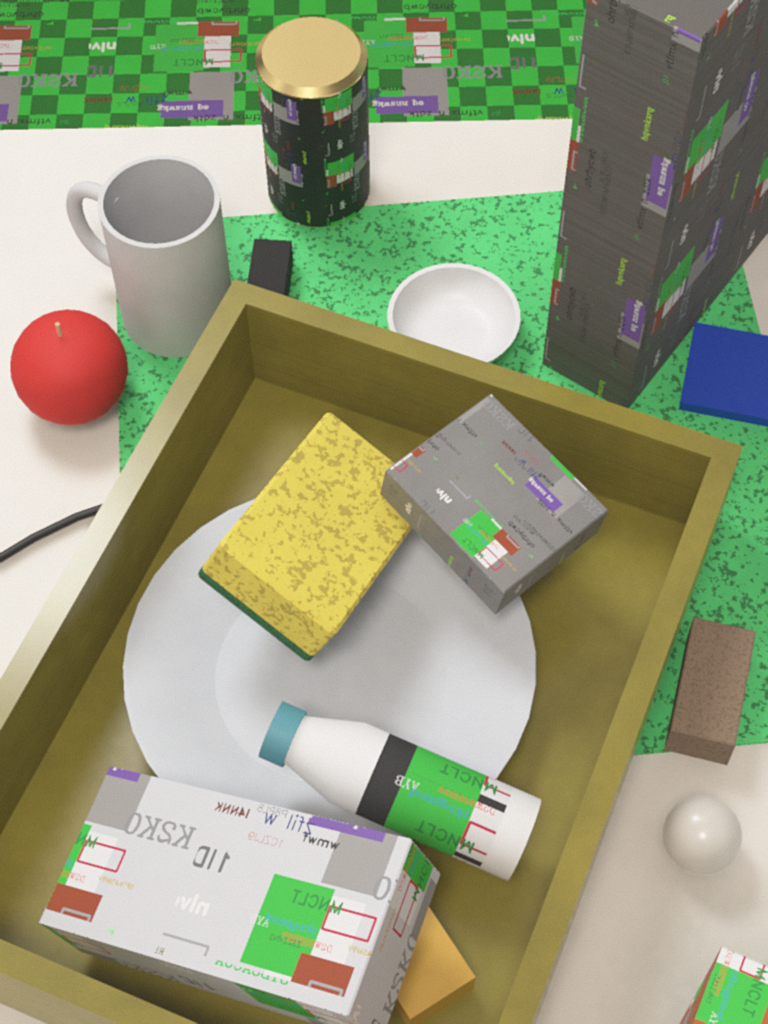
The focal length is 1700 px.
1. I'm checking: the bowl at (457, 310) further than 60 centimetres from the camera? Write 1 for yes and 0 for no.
1
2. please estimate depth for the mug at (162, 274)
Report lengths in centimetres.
Roughly 97 centimetres.
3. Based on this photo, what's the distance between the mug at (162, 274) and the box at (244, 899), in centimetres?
Close to 37 centimetres.
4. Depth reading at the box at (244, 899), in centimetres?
Depth: 77 centimetres.
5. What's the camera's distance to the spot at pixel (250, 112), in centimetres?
205 centimetres, roughly.
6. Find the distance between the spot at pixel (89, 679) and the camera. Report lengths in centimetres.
92 centimetres from the camera.
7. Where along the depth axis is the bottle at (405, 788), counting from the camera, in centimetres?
Around 81 centimetres.
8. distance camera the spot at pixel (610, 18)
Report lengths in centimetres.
I'd say 79 centimetres.
